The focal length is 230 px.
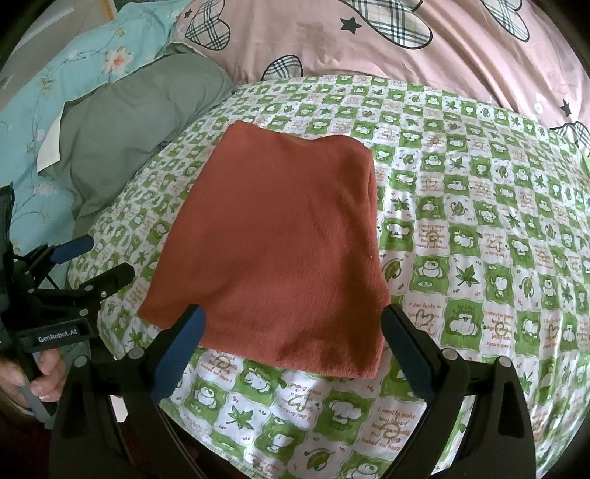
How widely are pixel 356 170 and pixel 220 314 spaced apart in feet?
0.665

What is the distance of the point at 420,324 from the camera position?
0.540ft

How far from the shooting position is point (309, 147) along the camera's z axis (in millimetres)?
285

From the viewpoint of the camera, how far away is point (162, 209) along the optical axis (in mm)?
345

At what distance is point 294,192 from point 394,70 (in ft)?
1.404

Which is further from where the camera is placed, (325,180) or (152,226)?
(152,226)

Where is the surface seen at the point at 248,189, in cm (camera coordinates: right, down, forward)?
(-5.1, -6.3, 25.5)

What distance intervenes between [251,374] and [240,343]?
0.120ft

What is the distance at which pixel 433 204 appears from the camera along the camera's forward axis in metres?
0.243

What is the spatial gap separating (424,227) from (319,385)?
199 mm

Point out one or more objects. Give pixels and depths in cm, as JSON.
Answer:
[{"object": "rust-red folded cloth", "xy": [280, 251], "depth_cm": 20.4}, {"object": "green-checked bedsheet", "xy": [479, 228], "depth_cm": 19.5}]

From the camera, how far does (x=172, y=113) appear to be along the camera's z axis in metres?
0.456

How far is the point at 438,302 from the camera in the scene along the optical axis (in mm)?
168

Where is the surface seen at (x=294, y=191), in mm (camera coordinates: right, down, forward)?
(3, -57, 243)

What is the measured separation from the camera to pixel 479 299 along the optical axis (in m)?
0.152

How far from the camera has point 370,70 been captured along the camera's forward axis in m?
0.390

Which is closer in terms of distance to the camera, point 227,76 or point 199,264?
point 199,264

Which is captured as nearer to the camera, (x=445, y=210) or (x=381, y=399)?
(x=381, y=399)
